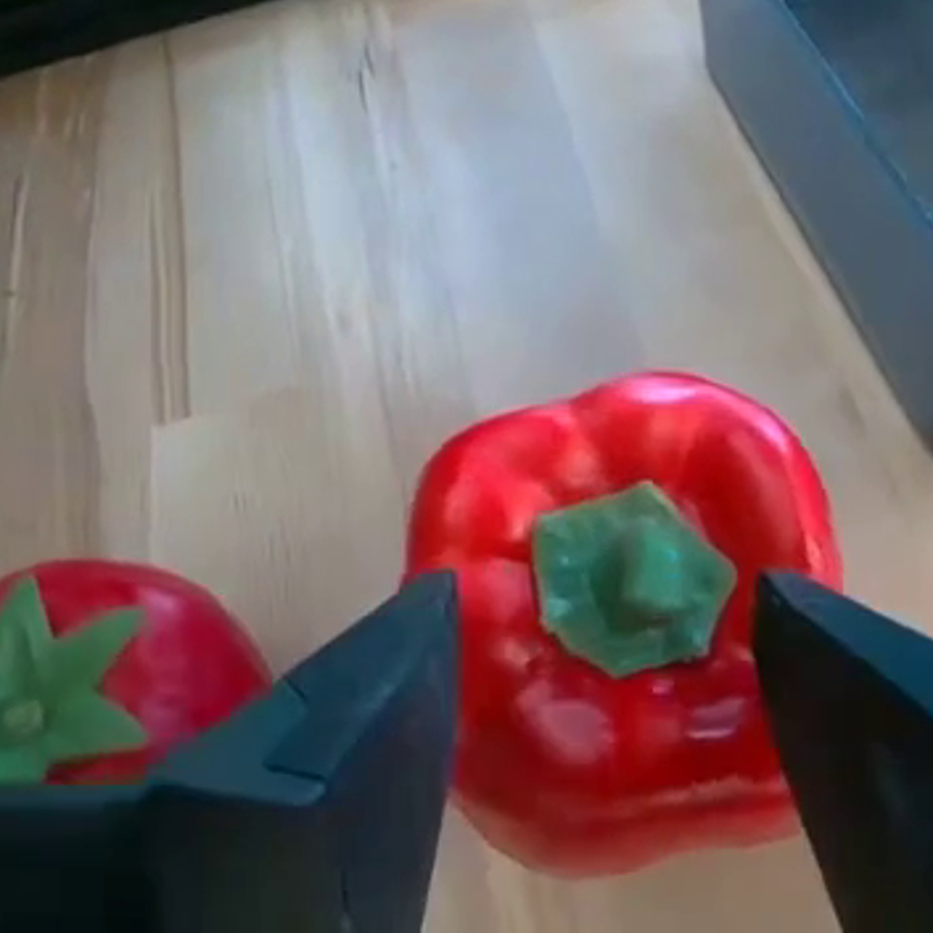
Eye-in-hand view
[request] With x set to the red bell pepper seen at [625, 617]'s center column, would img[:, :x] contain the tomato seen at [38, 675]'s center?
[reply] Yes
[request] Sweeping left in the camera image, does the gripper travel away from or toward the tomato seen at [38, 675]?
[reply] Toward
